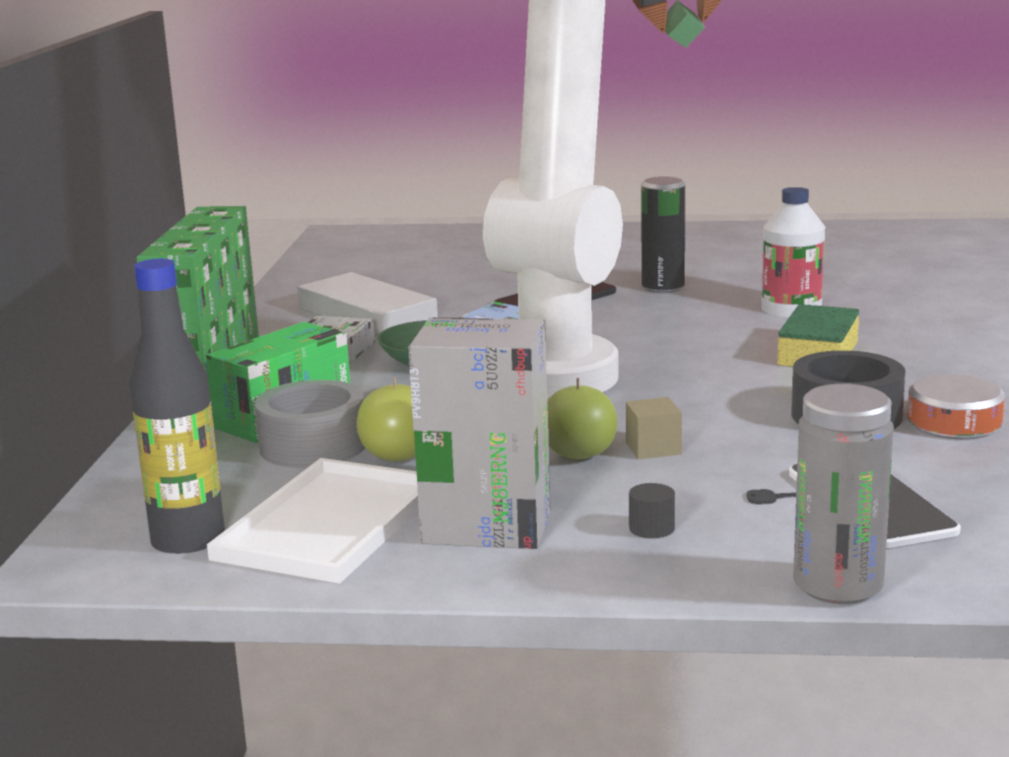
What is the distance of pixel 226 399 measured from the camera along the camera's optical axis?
1.385 m

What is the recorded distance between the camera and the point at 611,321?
66.09 inches

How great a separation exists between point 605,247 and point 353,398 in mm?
295

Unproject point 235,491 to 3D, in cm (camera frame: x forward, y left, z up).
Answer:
(127.3, 23.4, -9.8)

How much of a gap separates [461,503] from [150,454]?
246 mm

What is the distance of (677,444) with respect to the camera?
4.293 feet

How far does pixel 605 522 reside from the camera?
118.8 cm

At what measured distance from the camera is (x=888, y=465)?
1.021m

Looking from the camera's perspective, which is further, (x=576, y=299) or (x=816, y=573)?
(x=576, y=299)

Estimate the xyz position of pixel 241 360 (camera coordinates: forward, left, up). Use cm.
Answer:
(136.7, 24.6, 1.7)

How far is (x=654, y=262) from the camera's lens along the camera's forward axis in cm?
176.1

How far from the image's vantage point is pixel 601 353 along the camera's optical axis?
1.472m

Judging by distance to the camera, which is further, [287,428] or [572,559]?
[287,428]

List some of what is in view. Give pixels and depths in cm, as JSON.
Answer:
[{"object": "cap", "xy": [651, 511], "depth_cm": 115.0}, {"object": "jar", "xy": [842, 493], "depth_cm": 101.4}]

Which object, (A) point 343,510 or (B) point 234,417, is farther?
(B) point 234,417

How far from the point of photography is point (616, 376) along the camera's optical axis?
1.479 metres

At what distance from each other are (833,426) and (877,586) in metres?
0.133

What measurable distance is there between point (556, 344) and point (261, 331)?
0.412 metres
